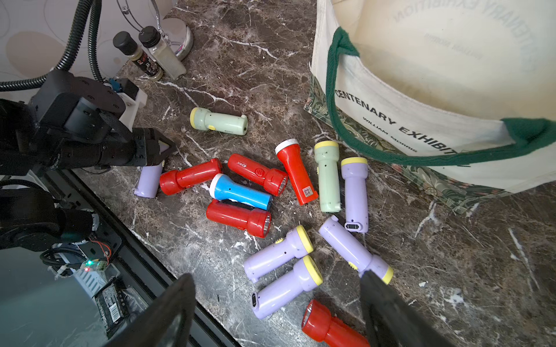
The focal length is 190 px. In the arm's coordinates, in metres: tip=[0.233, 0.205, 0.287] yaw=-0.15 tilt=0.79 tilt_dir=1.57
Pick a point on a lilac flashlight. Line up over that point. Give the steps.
Lilac flashlight: at (292, 247)
Where the gripper would land: (299, 253)
Offset right in the image: about -0.011 m
Offset up in the image: about 0.007 m
Image right, in the arm's axes = (cos(yaw), sin(yaw)) = (cos(-0.15), sin(-0.15)) = (0.989, -0.149)
Image up, in the arm's axes = (-sin(yaw), cos(yaw)) = (0.149, 0.989)
Move = offset right * image right + offset up * image up = -0.011 * (0.989, -0.149) + 0.007 * (0.149, 0.989) = (-0.010, 0.009) m
New position = tip + move = (0.233, 0.205) + (-0.010, 0.009) = (0.223, 0.214) m
Distance to move = sqrt((-0.010)^2 + 0.009^2) = 0.013 m
Lined up before the move (within 0.02 m)? 0.013 < 0.02, so yes
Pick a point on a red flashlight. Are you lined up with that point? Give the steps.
Red flashlight: at (176, 180)
Where the gripper would land: (299, 253)
Offset right in the image: about -0.242 m
Offset up in the image: about 0.123 m
Image right, in the arm's axes = (cos(yaw), sin(yaw)) = (cos(-0.15), sin(-0.15)) = (0.989, -0.149)
Image up, in the arm's axes = (-sin(yaw), cos(yaw)) = (0.149, 0.989)
Move = offset right * image right + offset up * image up = -0.242 * (0.989, -0.149) + 0.123 * (0.149, 0.989) = (-0.221, 0.158) m
New position = tip + move = (0.233, 0.205) + (-0.221, 0.158) = (0.012, 0.363) m
Distance to move = sqrt((-0.221)^2 + 0.158^2) = 0.272 m
Lined up (within 0.02 m)? 0.272 >= 0.02, so no
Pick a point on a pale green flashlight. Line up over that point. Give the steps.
Pale green flashlight: at (205, 121)
Where the gripper would land: (299, 253)
Offset right in the image: about -0.195 m
Offset up in the image: about 0.244 m
Image right, in the arm's axes = (cos(yaw), sin(yaw)) = (cos(-0.15), sin(-0.15)) = (0.989, -0.149)
Image up, in the arm's axes = (-sin(yaw), cos(yaw)) = (0.149, 0.989)
Move = offset right * image right + offset up * image up = -0.195 * (0.989, -0.149) + 0.244 * (0.149, 0.989) = (-0.156, 0.270) m
New position = tip + move = (0.233, 0.205) + (-0.156, 0.270) = (0.077, 0.475) m
Distance to move = sqrt((-0.156)^2 + 0.270^2) = 0.312 m
Lined up before the move (within 0.02 m)? 0.312 >= 0.02, so no
